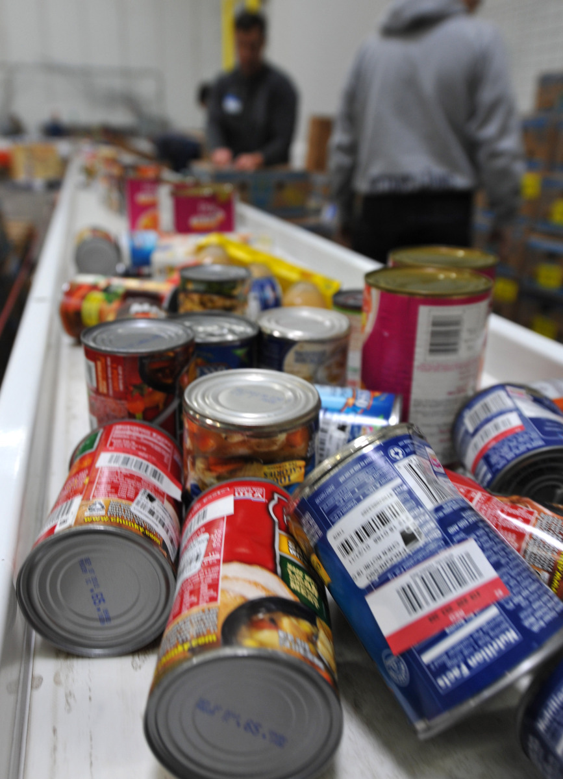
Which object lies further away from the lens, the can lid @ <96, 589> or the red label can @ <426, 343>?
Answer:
The red label can.
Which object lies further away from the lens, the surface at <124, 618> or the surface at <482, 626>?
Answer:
The surface at <124, 618>.
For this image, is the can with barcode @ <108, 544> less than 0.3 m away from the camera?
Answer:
No.
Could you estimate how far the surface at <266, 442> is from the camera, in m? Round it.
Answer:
It's about 0.46 m away.
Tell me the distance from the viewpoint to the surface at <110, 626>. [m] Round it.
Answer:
0.44 m from the camera.
